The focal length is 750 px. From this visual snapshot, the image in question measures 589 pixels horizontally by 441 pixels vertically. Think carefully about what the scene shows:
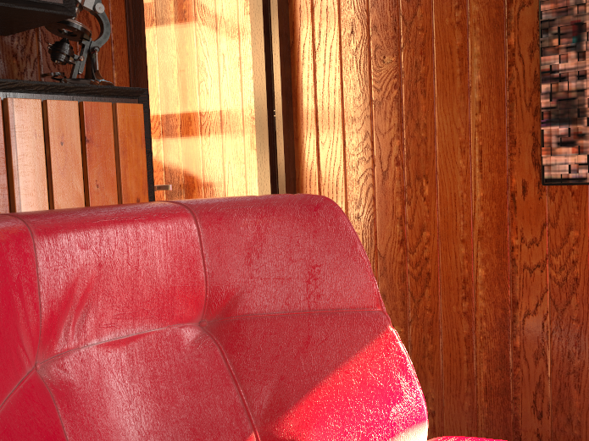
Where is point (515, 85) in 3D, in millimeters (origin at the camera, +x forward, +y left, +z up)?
(2244, -653, 398)

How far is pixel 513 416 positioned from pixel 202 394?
1657mm

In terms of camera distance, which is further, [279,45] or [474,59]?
[279,45]

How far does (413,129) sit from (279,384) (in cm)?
166

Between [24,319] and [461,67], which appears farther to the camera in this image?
[461,67]

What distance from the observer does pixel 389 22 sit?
2.49 metres

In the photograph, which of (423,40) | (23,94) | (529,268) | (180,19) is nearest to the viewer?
(23,94)

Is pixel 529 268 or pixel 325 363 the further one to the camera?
pixel 529 268

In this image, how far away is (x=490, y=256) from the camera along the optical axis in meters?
2.34

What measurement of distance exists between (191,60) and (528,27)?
130 cm

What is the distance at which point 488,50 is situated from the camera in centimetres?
229

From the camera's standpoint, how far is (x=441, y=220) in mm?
2432

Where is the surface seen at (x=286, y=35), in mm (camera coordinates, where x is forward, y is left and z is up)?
(2741, 31, 671)

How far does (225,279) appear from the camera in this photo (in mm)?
962

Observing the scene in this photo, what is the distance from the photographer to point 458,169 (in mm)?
2381

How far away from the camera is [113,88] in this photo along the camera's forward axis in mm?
1787

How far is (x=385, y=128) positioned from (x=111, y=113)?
1.07 m

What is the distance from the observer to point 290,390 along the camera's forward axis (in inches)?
37.2

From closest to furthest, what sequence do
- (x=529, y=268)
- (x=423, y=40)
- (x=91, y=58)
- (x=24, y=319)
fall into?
1. (x=24, y=319)
2. (x=91, y=58)
3. (x=529, y=268)
4. (x=423, y=40)

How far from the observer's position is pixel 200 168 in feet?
9.68

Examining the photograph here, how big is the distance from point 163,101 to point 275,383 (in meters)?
2.23

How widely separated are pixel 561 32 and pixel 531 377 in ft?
3.31

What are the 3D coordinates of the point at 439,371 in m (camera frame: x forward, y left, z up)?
(2.48, -0.48, -0.50)
